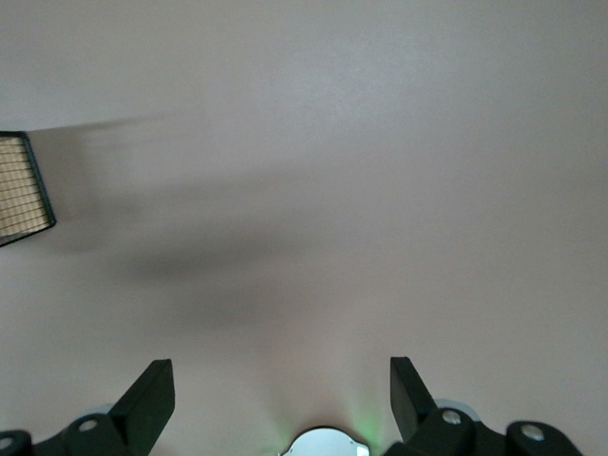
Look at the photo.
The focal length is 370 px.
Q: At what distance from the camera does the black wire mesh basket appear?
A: 59.8 cm.
